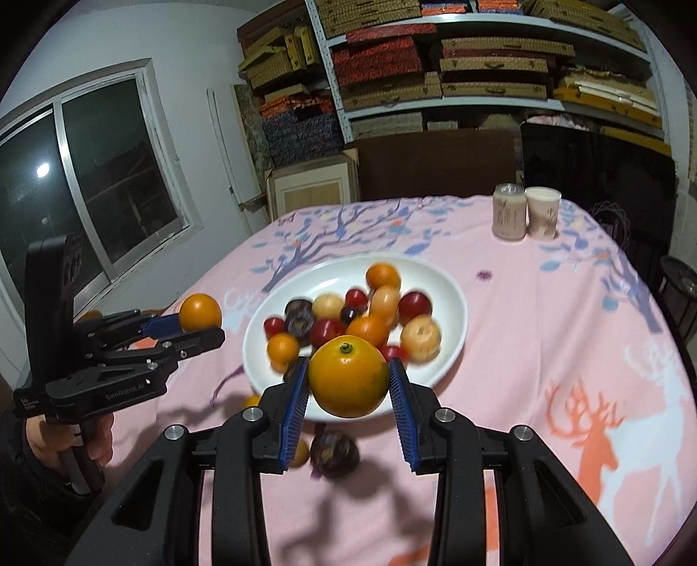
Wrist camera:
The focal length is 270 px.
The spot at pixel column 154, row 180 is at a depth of 109.9 cm.
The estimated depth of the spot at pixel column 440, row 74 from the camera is 90.2 cm.
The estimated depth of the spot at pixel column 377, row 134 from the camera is 126.1 cm.
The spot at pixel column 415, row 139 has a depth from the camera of 115.6 cm.
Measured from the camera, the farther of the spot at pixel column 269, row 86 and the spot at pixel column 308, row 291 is the spot at pixel column 269, row 86.
